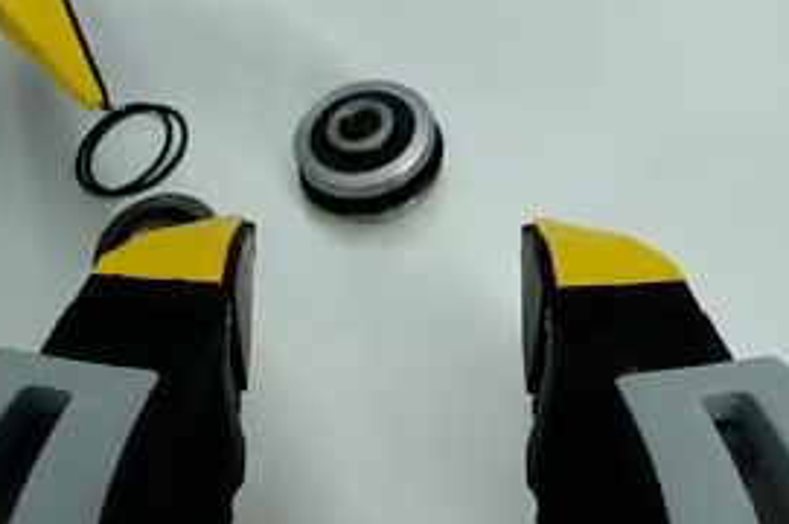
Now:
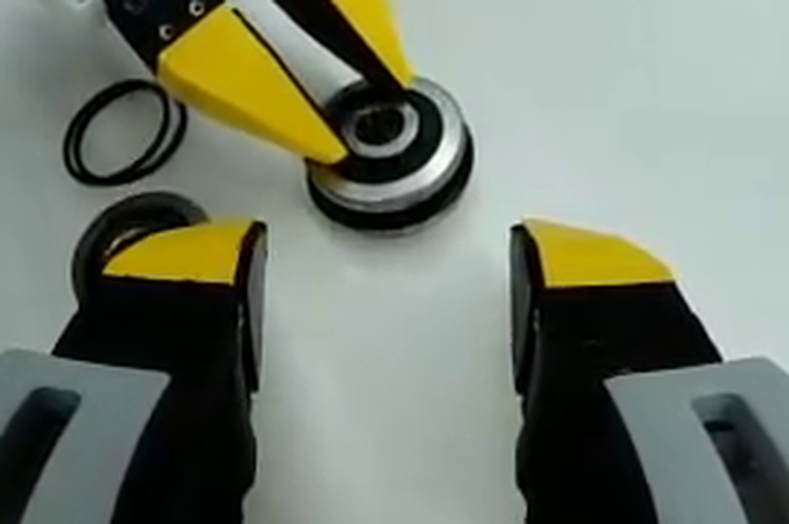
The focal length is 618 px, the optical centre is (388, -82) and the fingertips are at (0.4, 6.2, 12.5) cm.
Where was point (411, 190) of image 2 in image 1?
[388, 177]
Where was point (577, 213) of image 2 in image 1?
[583, 214]
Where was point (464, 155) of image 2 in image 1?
[434, 147]
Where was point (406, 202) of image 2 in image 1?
[384, 188]
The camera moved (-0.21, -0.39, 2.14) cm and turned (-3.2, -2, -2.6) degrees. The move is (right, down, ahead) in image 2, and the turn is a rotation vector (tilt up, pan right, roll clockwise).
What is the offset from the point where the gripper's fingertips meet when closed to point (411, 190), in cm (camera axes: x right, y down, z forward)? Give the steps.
In image 1: (388, 177)
Lens distortion: large, but it mostly cancels out here
Corrected for the turn = (388, 177) rotated by (3.2, 2, 2.6) degrees = (399, 138)
Disparity in y = 138 − 190 = -52 px
Pixels from centre = 138 − (-82) = 220 px
Depth = (focal length × move down − pixels from centre × move ahead) / disparity = (618 × (-0.39) − 220 × 2.14) / (-52) = (-241.02 − 470.8) / (-52) = -711.82 / (-52) = 13.7 cm
Right of the camera ≈ 0.5 cm
Down from the camera ≈ 6.5 cm
Offset = (right, down, depth) − fingertips = (0.5, 6.5, 13.7) − (0.4, 6.2, 12.5) = (0.1, 0.3, 1.2) cm
Between the fingers? maybe
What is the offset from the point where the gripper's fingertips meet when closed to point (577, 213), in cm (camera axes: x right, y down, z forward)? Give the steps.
In image 1: (583, 214)
Lens distortion: too large to triangulate
Estimated depth ≈ 13.8 cm
Right of the camera ≈ 4.8 cm
Down from the camera ≈ 7.5 cm
Offset = (right, down, depth) − fingertips = (4.8, 7.5, 13.8) − (0.4, 6.2, 12.5) = (4.4, 1.3, 1.3) cm
Between the fingers? maybe
